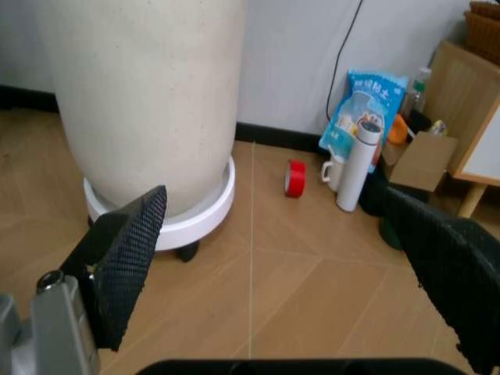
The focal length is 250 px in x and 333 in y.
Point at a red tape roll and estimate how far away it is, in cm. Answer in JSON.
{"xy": [296, 178], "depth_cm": 81.8}
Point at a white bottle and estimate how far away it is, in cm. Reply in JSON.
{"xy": [356, 167], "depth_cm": 78.6}
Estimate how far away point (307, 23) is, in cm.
87.6
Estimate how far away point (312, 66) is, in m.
0.940
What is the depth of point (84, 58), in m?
0.392
